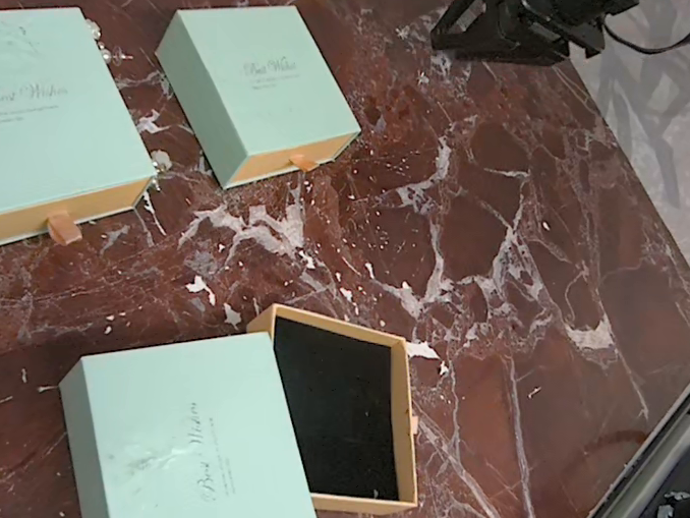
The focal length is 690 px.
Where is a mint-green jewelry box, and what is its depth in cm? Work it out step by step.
Pixel: (194, 496)
Edge pixels: (77, 486), (297, 447)
Size in pixels = sqrt((297 - 77)**2 + (486 - 447)**2) = 223 px
True size ~ 9.6 cm
Depth = focal length * true size / size in pixels = 690 * 9.6 / 223 = 29.7 cm
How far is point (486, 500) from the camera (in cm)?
42.6
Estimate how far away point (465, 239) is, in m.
0.513
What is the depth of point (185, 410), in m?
0.298
